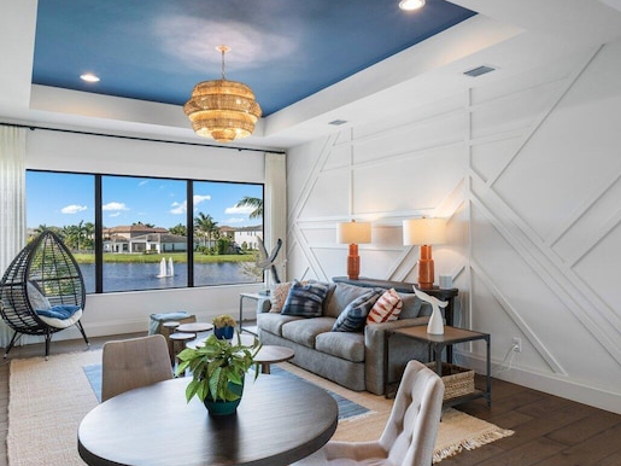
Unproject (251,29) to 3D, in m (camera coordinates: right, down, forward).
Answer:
(-0.48, -1.66, 4.01)

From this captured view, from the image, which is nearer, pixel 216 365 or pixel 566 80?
pixel 216 365

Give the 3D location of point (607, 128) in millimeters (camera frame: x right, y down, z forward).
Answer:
(2256, -792, 3734)

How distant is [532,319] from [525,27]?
237 cm

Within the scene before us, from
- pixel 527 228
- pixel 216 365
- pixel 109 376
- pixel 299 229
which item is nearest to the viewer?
pixel 216 365

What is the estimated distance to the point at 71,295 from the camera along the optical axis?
20.3ft

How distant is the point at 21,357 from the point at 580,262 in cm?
563

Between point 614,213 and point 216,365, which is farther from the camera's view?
point 614,213

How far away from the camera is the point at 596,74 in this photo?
3809 millimetres

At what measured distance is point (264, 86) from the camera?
5.50 m

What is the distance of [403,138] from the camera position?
5617 millimetres

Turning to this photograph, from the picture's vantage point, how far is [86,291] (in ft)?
21.0

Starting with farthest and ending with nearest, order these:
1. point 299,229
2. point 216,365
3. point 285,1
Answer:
point 299,229 > point 285,1 > point 216,365

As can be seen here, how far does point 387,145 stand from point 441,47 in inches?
70.9

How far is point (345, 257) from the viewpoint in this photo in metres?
6.55

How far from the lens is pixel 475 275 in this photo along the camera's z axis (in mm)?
4737

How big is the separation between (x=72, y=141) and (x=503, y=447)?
5.93 meters

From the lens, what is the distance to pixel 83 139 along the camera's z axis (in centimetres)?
637

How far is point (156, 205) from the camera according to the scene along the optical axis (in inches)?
285

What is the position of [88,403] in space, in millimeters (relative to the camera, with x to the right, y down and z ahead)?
(-1775, 1365, 3865)

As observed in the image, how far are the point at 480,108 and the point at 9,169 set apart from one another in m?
5.35

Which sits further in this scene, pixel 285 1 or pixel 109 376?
pixel 285 1

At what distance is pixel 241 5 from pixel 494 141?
2.56 metres
